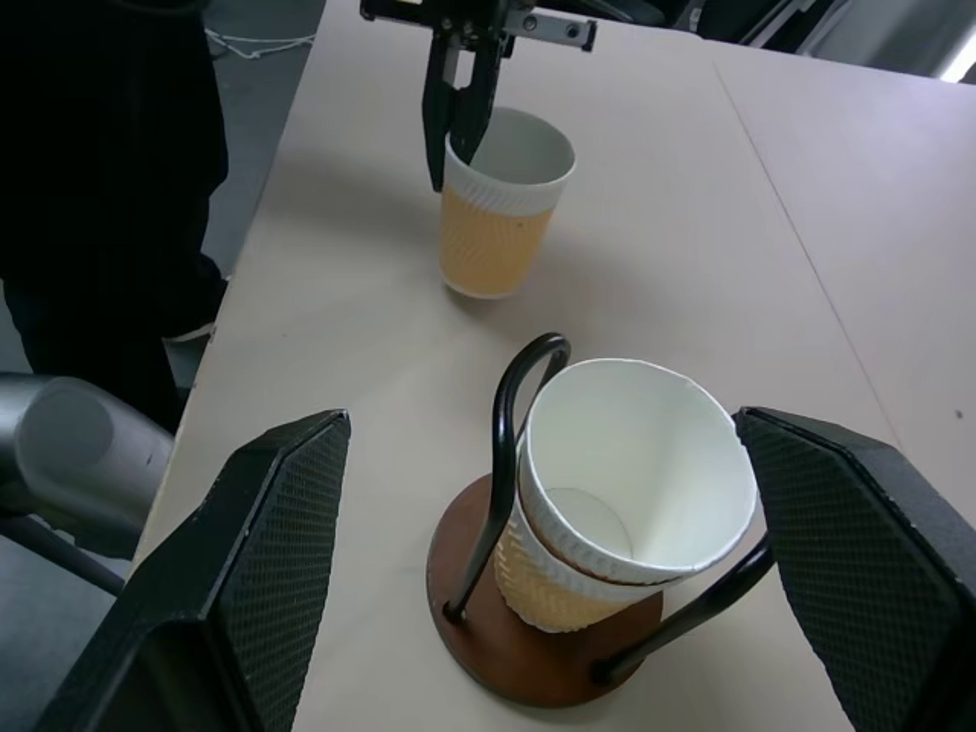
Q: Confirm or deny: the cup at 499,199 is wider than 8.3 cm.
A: No
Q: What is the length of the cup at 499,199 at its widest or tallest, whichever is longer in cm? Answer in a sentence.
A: Along its longest axis, the cup at 499,199 measures 10.1 cm.
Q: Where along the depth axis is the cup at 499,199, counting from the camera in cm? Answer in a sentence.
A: From the lens, the cup at 499,199 is about 29.0 cm away.
